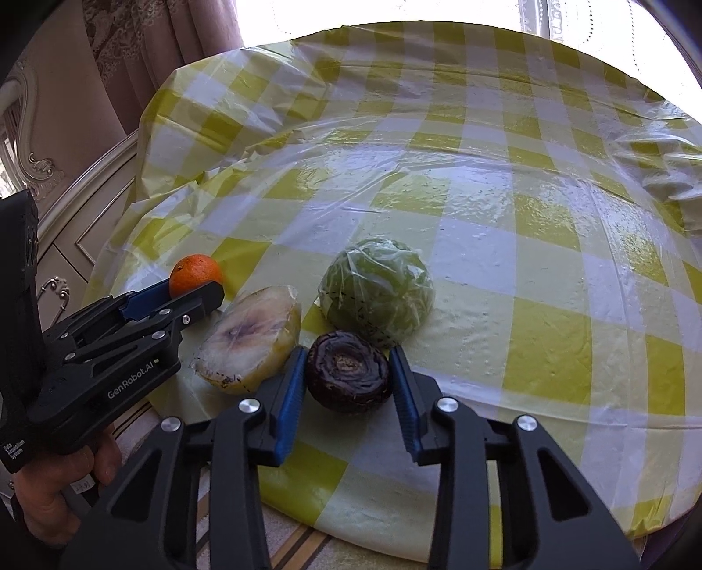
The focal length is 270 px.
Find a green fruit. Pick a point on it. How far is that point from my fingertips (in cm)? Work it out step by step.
Where the fingertips would meet: pixel (352, 363), depth ≈ 12.9 cm
Green fruit: pixel (376, 291), depth ≈ 12.3 cm
Forward = object depth − fingertip depth = 12.3 − 12.9 = -0.6 cm
Right of the fingertips ≈ 1.1 cm
Down from the fingertips ≈ -3.5 cm
Distance = √(forward² + right² + down²) = √((-0.6)² + 1.1² + (-3.5)²) = 3.7 cm
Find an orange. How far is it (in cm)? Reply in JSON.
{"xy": [196, 270], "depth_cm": 15.8}
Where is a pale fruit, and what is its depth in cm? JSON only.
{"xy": [249, 345], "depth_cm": 11.6}
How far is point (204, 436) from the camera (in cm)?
6.6
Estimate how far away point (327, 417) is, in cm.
11.9
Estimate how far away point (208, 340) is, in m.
0.125
